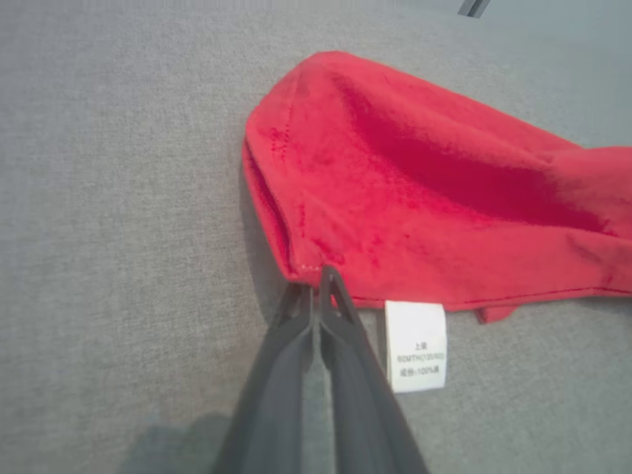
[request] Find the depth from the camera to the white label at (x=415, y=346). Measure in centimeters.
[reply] 12.3 centimeters or so.
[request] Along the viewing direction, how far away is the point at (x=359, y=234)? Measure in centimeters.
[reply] 13.4 centimeters.
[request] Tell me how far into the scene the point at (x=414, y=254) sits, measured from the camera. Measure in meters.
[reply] I'd estimate 0.136 meters.
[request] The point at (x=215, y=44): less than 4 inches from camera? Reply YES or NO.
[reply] NO.
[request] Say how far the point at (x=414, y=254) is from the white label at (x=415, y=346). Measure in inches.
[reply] It's about 1.5 inches.
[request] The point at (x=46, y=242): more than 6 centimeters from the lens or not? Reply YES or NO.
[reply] YES.
